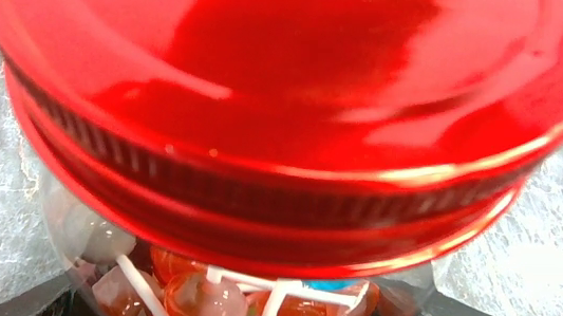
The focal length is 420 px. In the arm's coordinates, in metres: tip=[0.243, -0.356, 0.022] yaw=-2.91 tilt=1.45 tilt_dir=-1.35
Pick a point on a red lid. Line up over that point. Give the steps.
Red lid: pixel (337, 133)
Going straight down, the gripper lands at: (233, 264)
Error right in the image ~ 0.007 m
Error up in the image ~ -0.033 m (measured parallel to the ground, though from here the point appears above the landing spot)
Image right, in the arm's axes = (cos(yaw), sin(yaw)) = (cos(-2.91), sin(-2.91)) = (-0.973, -0.230)
Image up, in the arm's axes = (-sin(yaw), cos(yaw)) = (0.230, -0.973)
Move = error right * image right + error up * image up = 0.007 * (-0.973, -0.230) + (-0.033) * (0.230, -0.973) = (-0.014, 0.030) m
Goal = tip + move = (0.243, -0.356) + (-0.014, 0.030) = (0.229, -0.326) m
Length of the move = sqrt((-0.014)**2 + 0.030**2) = 0.033 m
Lined up before moving (within 0.02 m)? 0.033 >= 0.02, so no
